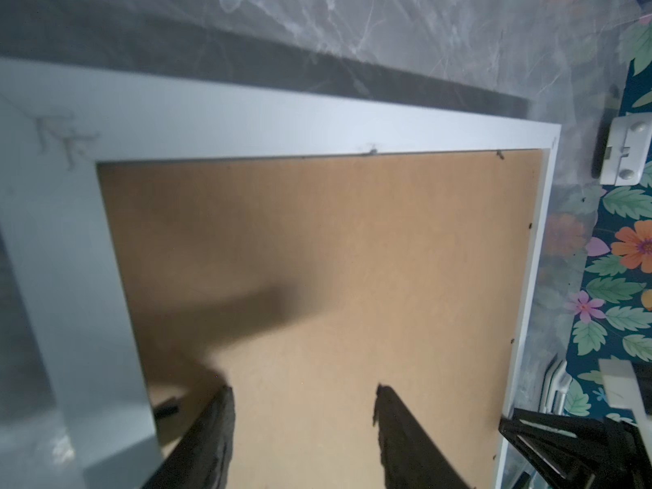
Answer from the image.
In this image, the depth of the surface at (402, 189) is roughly 13.2 cm.
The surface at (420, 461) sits 6.3 cm from the camera.
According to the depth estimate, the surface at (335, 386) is 13.2 cm from the camera.
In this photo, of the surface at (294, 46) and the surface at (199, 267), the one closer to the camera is the surface at (199, 267).
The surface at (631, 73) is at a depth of 49.0 cm.
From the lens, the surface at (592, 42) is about 33.3 cm away.
